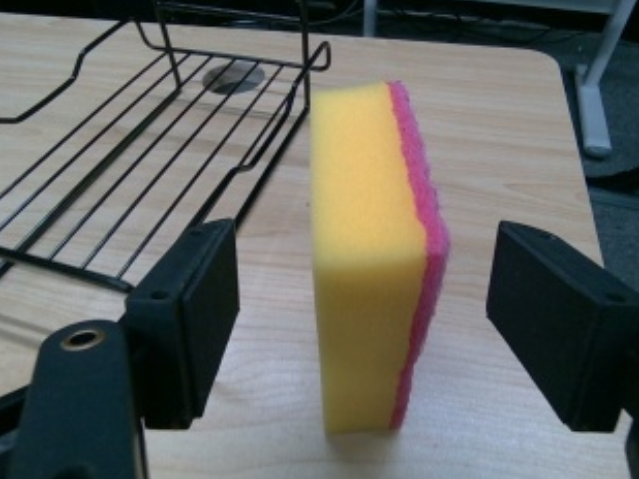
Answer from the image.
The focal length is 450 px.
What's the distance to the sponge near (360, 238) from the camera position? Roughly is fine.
98 mm
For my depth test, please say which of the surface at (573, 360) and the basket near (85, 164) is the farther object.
The basket near (85, 164)
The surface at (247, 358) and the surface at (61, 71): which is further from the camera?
The surface at (61, 71)
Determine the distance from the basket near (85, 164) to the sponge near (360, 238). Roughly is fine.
259 mm
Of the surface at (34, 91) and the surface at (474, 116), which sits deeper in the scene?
The surface at (34, 91)
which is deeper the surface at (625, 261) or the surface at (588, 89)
The surface at (588, 89)
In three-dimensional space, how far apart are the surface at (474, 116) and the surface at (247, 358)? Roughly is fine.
225 mm
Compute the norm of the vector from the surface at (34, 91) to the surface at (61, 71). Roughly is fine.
33 mm
